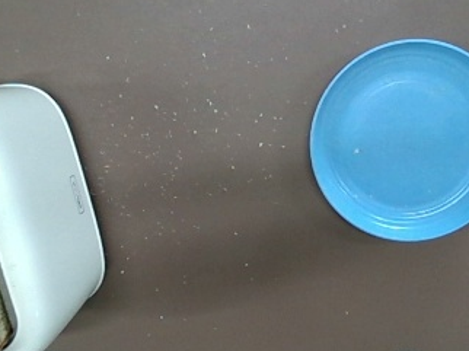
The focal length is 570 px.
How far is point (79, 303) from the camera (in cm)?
51.6
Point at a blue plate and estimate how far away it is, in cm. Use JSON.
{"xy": [412, 127], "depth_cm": 55.9}
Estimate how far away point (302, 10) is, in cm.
54.7
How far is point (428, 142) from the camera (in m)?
0.561
